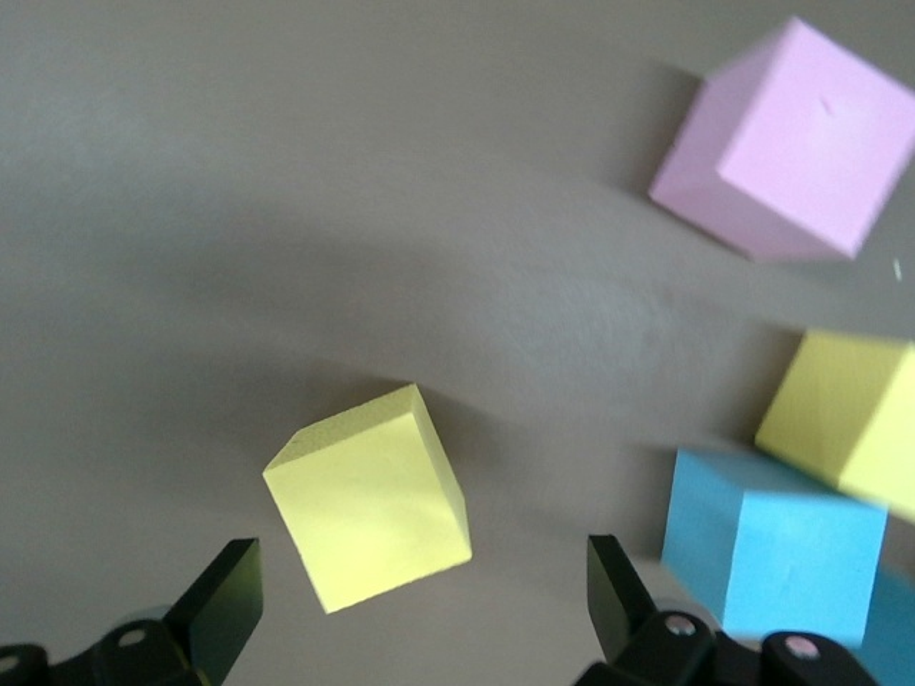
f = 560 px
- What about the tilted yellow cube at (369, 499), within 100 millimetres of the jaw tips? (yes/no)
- Yes.
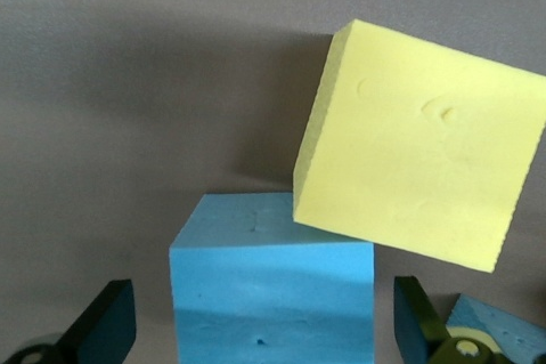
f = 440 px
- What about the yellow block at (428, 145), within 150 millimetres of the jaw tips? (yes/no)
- Yes.
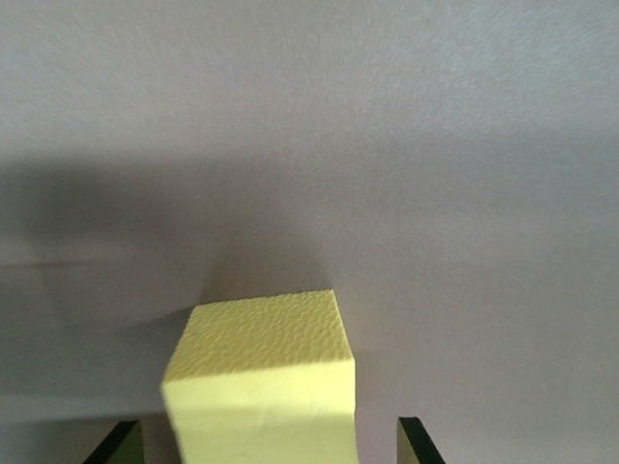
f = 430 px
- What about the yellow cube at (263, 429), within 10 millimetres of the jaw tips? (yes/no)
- No.
